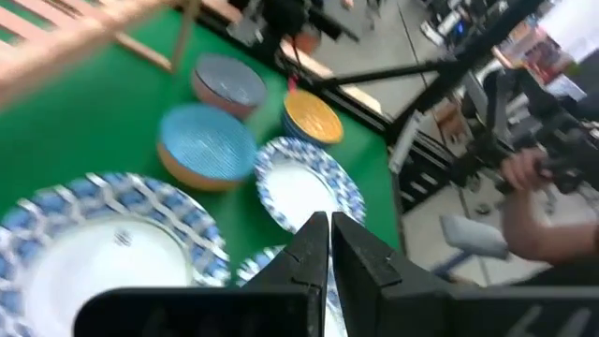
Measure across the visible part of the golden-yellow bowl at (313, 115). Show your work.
True span ≈ 12.3 cm
Opposite edges: (287, 95), (341, 138)
Span in pixels = √((341 - 287)² + (138 - 95)²) = 69 px
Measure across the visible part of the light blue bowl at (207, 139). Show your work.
True span ≈ 12.1 cm
Opposite edges: (162, 118), (253, 165)
Span in pixels = √((253 - 162)² + (165 - 118)²) = 102 px
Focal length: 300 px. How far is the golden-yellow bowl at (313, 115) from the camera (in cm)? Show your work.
Depth = focal length × true span / span in pixels = 300 × 12.3 / 69 = 53.5 cm
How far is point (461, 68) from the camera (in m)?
0.636
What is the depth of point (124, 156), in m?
0.365
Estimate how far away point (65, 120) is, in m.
0.352
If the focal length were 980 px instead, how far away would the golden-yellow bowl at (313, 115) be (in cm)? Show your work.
Depth = focal length × true span / span in pixels = 980 × 12.3 / 69 = 174.7 cm
